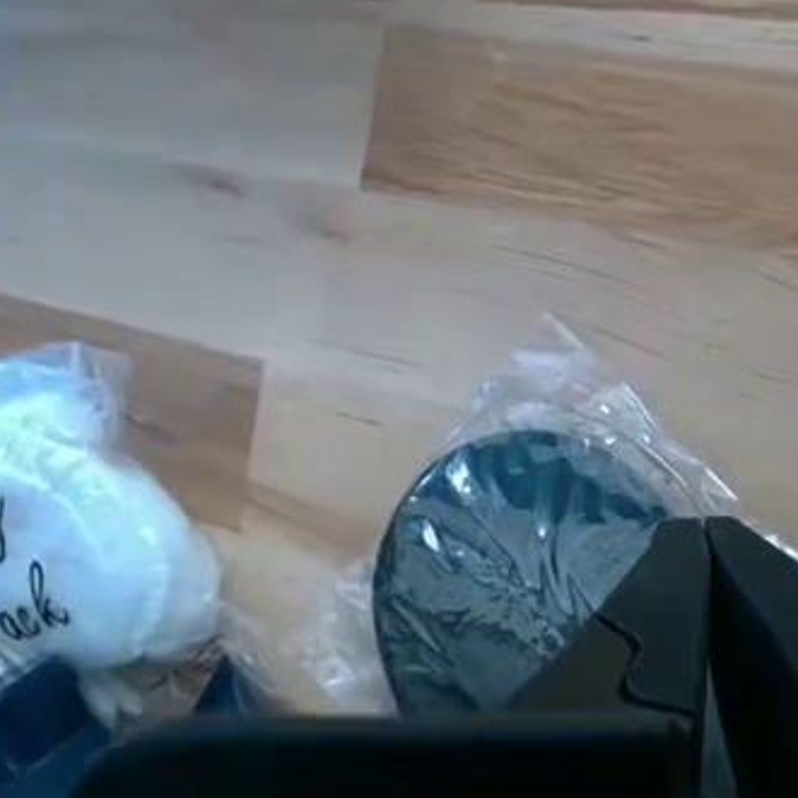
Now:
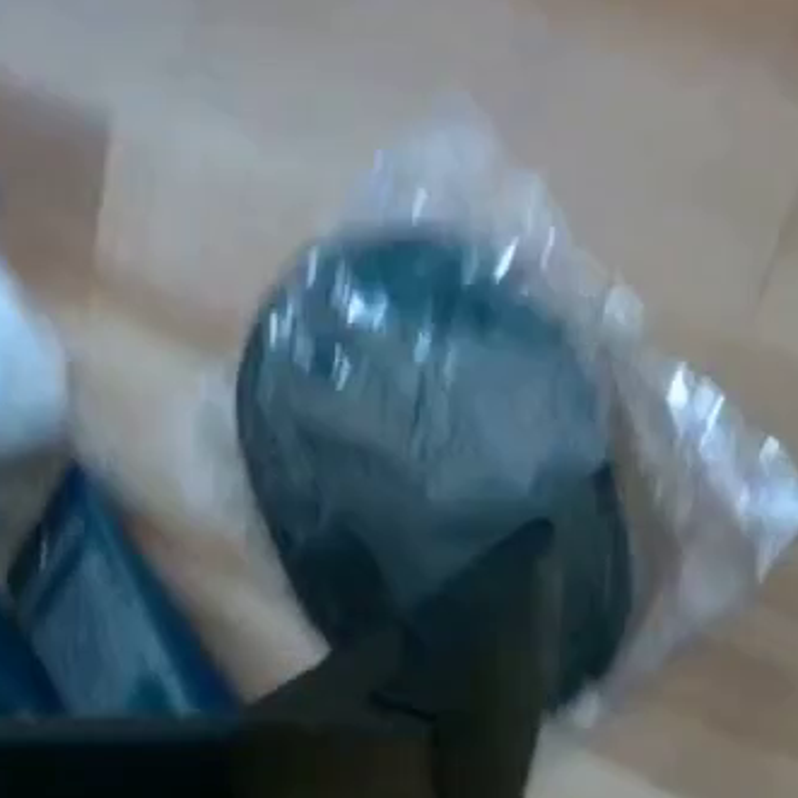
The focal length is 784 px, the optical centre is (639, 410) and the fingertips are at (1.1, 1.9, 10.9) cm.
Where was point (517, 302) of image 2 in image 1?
[623, 484]
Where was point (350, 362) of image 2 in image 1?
[482, 557]
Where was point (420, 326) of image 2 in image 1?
[539, 512]
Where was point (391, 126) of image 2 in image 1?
[499, 351]
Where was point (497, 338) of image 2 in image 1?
[610, 516]
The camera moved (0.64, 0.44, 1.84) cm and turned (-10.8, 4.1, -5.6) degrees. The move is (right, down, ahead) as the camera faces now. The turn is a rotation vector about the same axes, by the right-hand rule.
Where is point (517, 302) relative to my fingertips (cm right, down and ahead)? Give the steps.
In image 1: (623, 484)
Lens distortion: small
Without the rotation = (623, 484) rotated by (10.8, -4.1, 5.6) degrees = (567, 331)
Parallax in x = 567 − 517 = 50 px
Pixels from centre = 567 − 639 = -72 px
Depth = (focal length × move right − pixels from centre × move ahead) ÷ parallax = (784 × 0.64 − (-72) × 1.84) ÷ 50 = (501.76 − (-132.48)) ÷ 50 = 634.24 ÷ 50 = 12.7 cm
Right of the camera = (x − centre x) × depth ÷ focal length = (517 − 639) × 12.7 ÷ 784 = -2.0 cm
Down from the camera = (y − centre y) × depth ÷ focal length = (302 − 410) × 12.7 ÷ 784 = -1.7 cm
From the fingertips = (right, down, depth) − fingertips = (-2.0, -1.7, 12.7) − (1.1, 1.9, 10.9) = (-3.1, -3.6, 1.8) cm
Between the fingers? no
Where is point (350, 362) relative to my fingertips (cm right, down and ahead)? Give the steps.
In image 1: (482, 557)
Lens distortion: small
Without the rotation = (482, 557) rotated by (10.8, -4.1, 5.6) degrees = (419, 390)
Parallax in x = 419 − 350 = 69 px
Pixels from centre = 419 − 639 = -220 px
Depth = (focal length × move right − pixels from centre × move ahead) ÷ parallax = (784 × 0.64 − (-220) × 1.84) ÷ 69 = (501.76 − (-404.8)) ÷ 69 = 906.56 ÷ 69 = 13.1 cm
Right of the camera = (x − centre x) × depth ÷ focal length = (350 − 639) × 13.1 ÷ 784 = -4.8 cm
Down from the camera = (y − centre y) × depth ÷ focal length = (362 − 410) × 13.1 ÷ 784 = -0.8 cm
From the fingertips = (right, down, depth) − fingertips = (-4.8, -0.8, 13.1) − (1.1, 1.9, 10.9) = (-5.9, -2.7, 2.2) cm
Between the fingers? no
